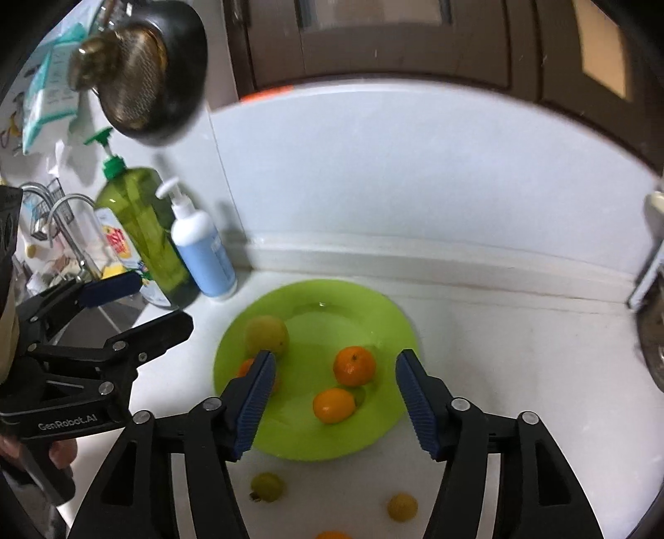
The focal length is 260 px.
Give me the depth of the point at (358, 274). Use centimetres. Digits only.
35.7

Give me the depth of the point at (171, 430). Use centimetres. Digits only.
6.0

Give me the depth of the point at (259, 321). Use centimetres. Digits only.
25.6

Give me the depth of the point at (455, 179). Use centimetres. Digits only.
24.4

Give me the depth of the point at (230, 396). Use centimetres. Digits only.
8.0

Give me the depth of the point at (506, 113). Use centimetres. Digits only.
17.1

